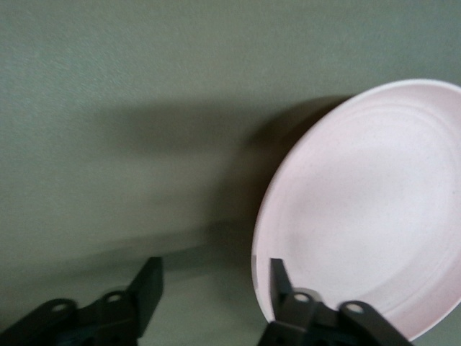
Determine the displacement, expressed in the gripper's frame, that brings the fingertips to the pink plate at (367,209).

right 10.9 cm, up 3.4 cm, forward 4.2 cm

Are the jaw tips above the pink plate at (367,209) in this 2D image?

nope

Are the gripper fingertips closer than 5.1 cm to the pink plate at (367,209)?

nope

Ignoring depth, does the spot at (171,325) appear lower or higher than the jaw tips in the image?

lower

